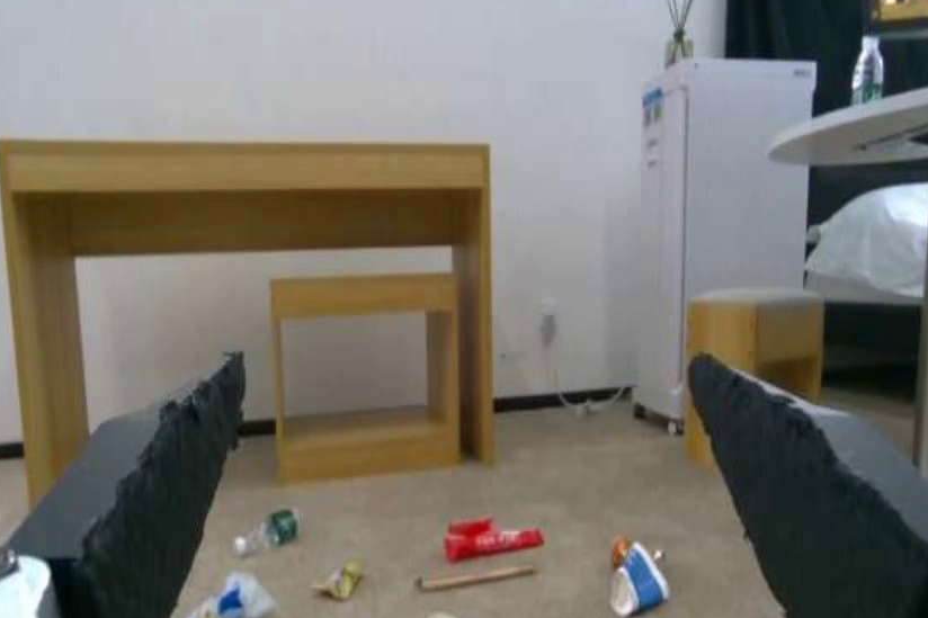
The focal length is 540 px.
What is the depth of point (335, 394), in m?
2.286
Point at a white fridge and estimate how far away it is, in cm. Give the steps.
Location: (723, 211)
Opposite edges: (639, 243), (805, 249)
Size in pixels = sqrt((805 - 639)^2 + (249 - 243)^2) = 166 px
True size ≈ 61.3 cm
Depth = focal length * true size / size in pixels = 540 * 61.3 / 166 = 199.4 cm
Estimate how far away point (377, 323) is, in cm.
230.5
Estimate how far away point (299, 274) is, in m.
2.252
